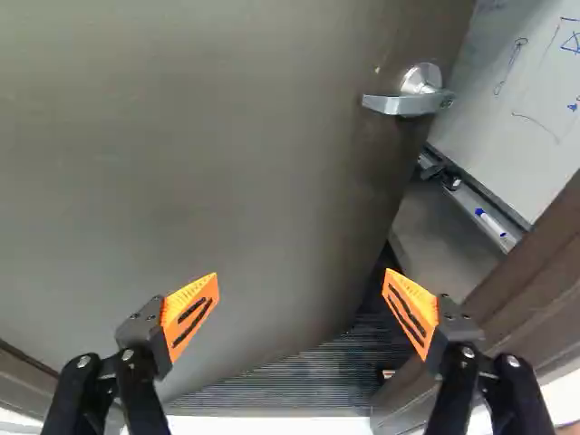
[request] I'd like the distance from the camera to the lever seen at column 404, row 102.
[reply] Roughly 30.1cm.
[request] So how far away from us is the point at column 381, row 320 in this picture?
[reply] Roughly 110.3cm.
[request] Find the difference in distance from the camera, the point at column 285, row 389 versus the whiteboard seen at column 520, row 82.
[reply] Roughly 29.9cm.
[request] What's the range from the camera to the point at column 85, row 133?
[reply] Roughly 24.9cm.
